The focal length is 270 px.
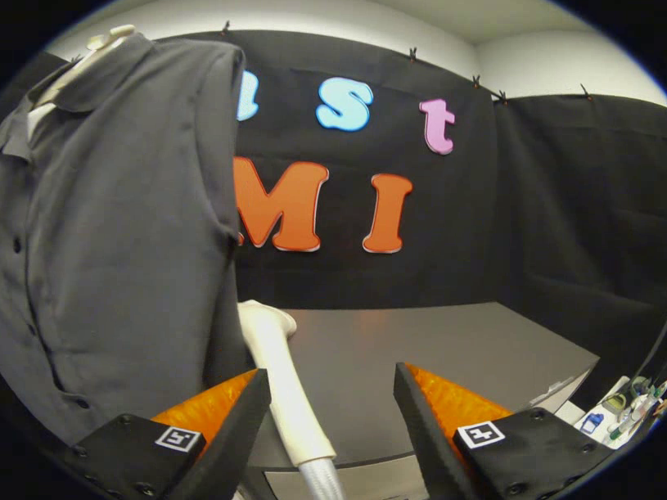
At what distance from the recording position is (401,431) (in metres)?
0.184

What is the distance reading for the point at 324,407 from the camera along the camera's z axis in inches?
8.61

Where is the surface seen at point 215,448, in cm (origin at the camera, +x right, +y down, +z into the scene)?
(-4.1, 7.6, 5.9)

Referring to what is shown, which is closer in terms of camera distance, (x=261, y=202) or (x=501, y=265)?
(x=261, y=202)

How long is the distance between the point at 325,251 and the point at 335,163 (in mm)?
346

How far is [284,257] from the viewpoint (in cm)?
88.8

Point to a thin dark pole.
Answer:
(658, 343)

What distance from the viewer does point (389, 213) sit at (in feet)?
3.095

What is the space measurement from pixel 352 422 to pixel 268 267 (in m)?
0.734

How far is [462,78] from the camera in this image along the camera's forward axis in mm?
913

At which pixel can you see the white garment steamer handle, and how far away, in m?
(285, 384), 0.202 m

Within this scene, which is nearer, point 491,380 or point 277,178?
point 491,380

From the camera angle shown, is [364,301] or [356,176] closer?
[356,176]

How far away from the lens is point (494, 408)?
7.7cm

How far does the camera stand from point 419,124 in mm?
888

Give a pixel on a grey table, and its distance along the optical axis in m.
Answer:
[457, 342], 0.368 m

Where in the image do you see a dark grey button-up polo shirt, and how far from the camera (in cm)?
[105,228], 15.2 cm

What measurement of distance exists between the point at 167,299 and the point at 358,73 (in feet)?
3.410

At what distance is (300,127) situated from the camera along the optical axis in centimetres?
79.2

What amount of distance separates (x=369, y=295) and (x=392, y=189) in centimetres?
46.7

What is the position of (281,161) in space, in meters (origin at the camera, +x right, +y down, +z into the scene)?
(-0.166, -0.325, 0.804)
